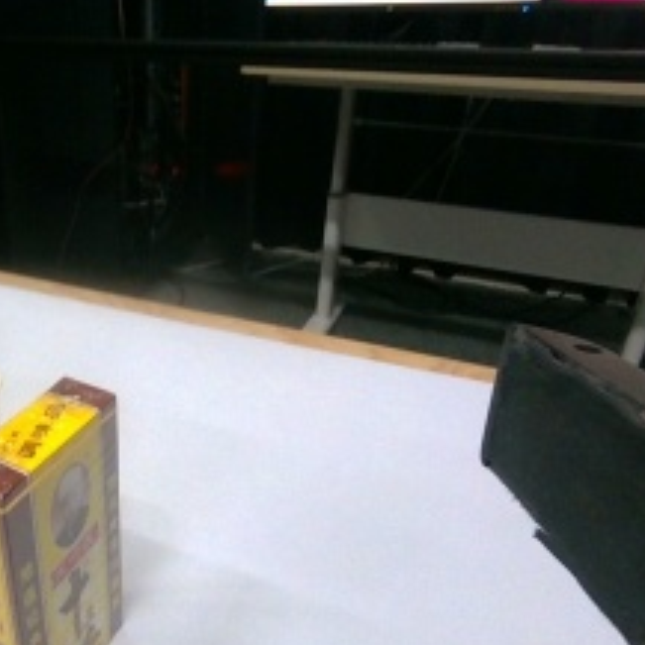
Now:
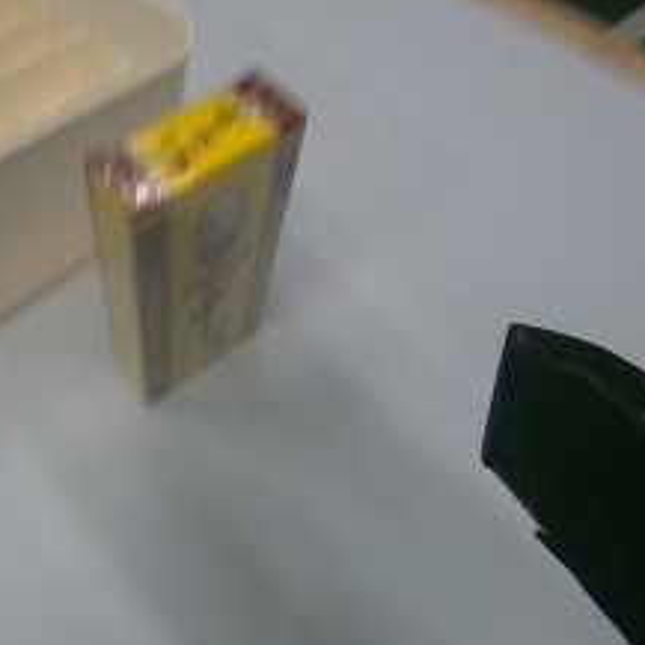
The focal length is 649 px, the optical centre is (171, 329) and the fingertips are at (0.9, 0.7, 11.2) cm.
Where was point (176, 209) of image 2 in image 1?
[35, 485]
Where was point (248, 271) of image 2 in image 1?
[102, 552]
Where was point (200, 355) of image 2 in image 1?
out of view
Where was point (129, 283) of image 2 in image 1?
[2, 580]
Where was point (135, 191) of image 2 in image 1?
out of view
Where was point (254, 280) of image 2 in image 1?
[108, 562]
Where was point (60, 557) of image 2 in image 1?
out of view
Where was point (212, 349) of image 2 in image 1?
out of view
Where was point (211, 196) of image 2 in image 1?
[60, 470]
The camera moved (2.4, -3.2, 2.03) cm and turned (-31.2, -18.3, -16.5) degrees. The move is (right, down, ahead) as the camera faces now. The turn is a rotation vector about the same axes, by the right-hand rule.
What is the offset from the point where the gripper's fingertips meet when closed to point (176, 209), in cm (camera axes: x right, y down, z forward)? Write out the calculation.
Same point in image 1: (35, 485)
Lens distortion: small
With the camera's turn undone = (35, 485) rotated by (31.2, 18.3, 16.5) degrees = (260, 109)
Shift in y = 109 - 209 = -100 px
Pixels from centre = 109 - 329 = -220 px
Depth = (focal length · move down - pixels from centre · move ahead) / shift = (649 · (-3.2) - (-220) · 2.03) / (-100) = (-2076.8 - (-446.6)) / (-100) = -1630.2 / (-100) = 16.3 cm
Right of the camera = (x - centre x) · depth / focal length = (176 - 171) · 16.3 / 649 = 0.1 cm
Down from the camera = (y - centre y) · depth / focal length = (209 - 329) · 16.3 / 649 = -3.0 cm
Offset = (right, down, depth) - fingertips = (0.1, -3.0, 16.3) - (0.9, 0.7, 11.2) = (-0.8, -3.7, 5.1) cm
Is that point where the fingertips would close? no
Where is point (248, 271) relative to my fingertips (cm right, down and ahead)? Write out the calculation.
Same point in image 1: (102, 552)
Lens distortion: small
With the camera's turn undone = (102, 552) rotated by (31.2, 18.3, 16.5) degrees = (305, 193)
Shift in y = 193 - 271 = -78 px
Pixels from centre = 193 - 329 = -136 px
Depth = (focal length · move down - pixels from centre · move ahead) / shift = (649 · (-3.2) - (-136) · 2.03) / (-78) = (-2076.8 - (-276.08)) / (-78) = -1800.72 / (-78) = 23.1 cm
Right of the camera = (x - centre x) · depth / focal length = (248 - 171) · 23.1 / 649 = 2.7 cm
Down from the camera = (y - centre y) · depth / focal length = (271 - 329) · 23.1 / 649 = -2.1 cm
Offset = (right, down, depth) - fingertips = (2.7, -2.1, 23.1) - (0.9, 0.7, 11.2) = (1.8, -2.8, 11.9) cm
Is that point where the fingertips would close? no
